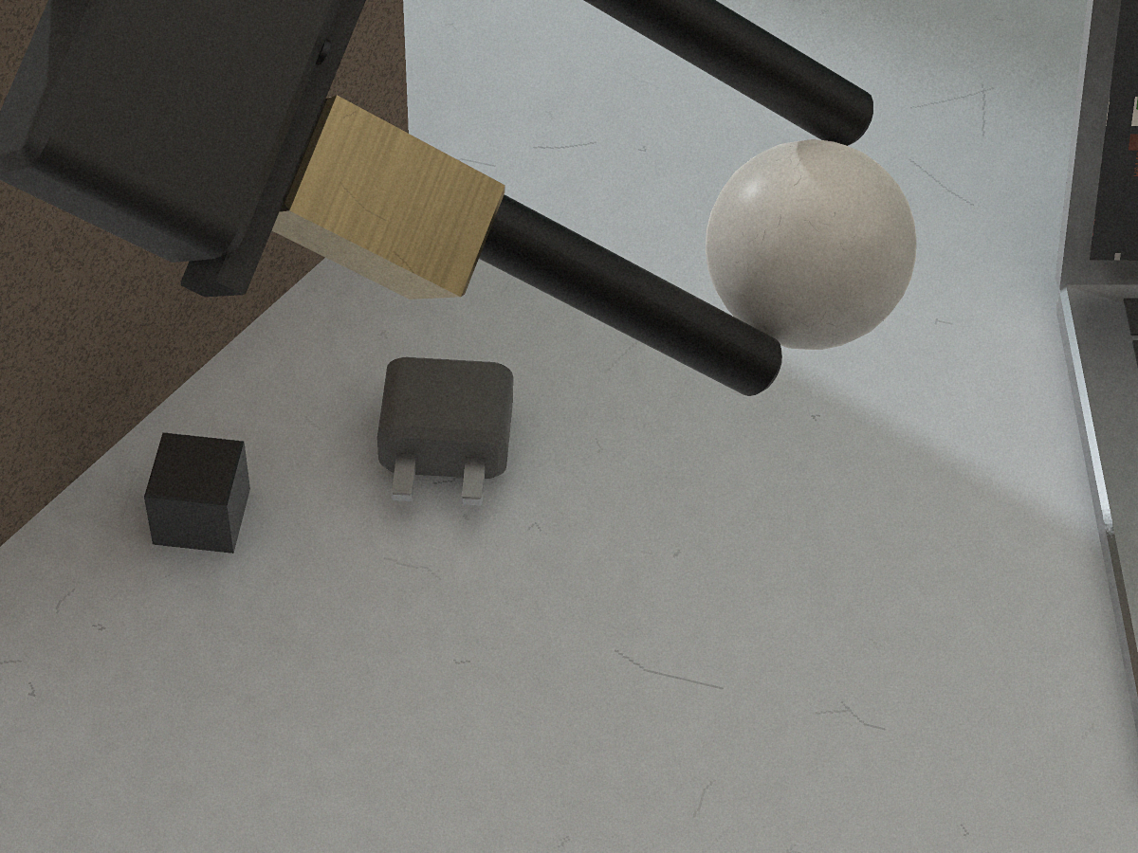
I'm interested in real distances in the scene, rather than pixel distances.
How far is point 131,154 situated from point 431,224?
6.0cm

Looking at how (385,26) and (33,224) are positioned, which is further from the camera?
(385,26)

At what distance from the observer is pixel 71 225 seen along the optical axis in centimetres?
72.9

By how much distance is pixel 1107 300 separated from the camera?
2.761 ft

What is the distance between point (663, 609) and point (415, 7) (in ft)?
0.960

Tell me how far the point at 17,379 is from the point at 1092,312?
1.164 feet

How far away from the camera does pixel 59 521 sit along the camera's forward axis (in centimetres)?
78.8

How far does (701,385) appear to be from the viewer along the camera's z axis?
830mm

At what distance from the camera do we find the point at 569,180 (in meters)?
0.890

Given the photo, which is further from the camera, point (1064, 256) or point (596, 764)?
point (1064, 256)

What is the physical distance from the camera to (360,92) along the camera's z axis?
829 millimetres

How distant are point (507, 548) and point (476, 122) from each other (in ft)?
0.636

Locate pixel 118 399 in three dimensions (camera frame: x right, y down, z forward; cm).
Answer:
(-14.4, -0.9, 79.7)

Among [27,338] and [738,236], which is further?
[27,338]

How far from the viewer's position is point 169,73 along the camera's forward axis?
0.423m

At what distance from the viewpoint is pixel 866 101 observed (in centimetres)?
50.6

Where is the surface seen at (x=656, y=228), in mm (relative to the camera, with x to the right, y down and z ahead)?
(31, -70, 876)
